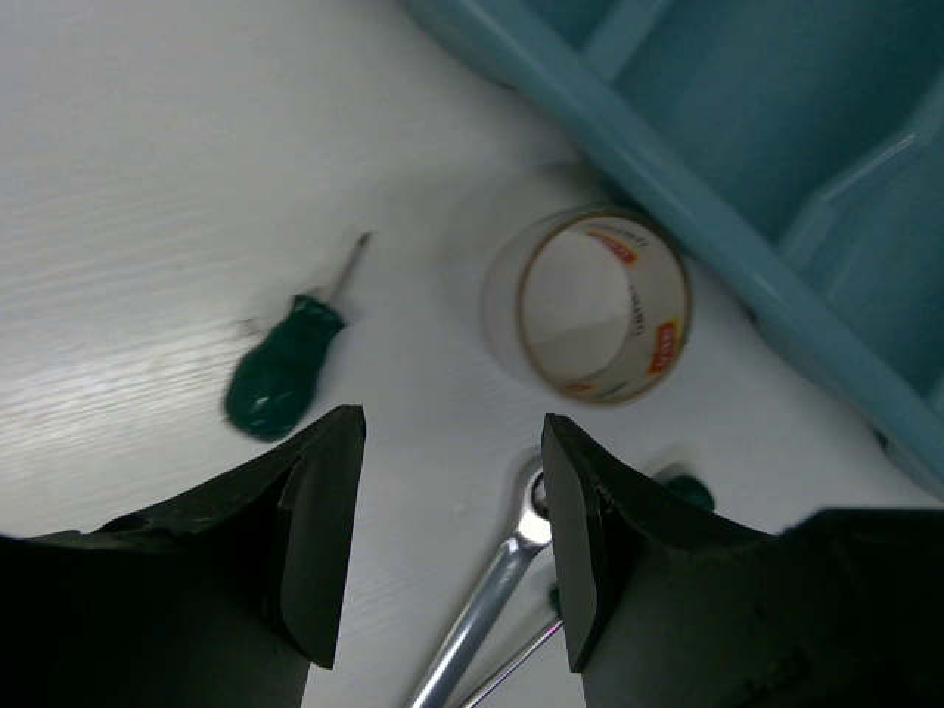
1. What's the actual width across the tape roll? I need it in inches.
About 3.6 inches, judging by the image.
2. How far is the tape roll at (584, 294) to the wrench at (528, 539)? I need it in inches.
They're about 4.9 inches apart.
3. If you measured from the camera, would the tape roll or the stubby green-handled screwdriver be closer?
I'd say the stubby green-handled screwdriver.
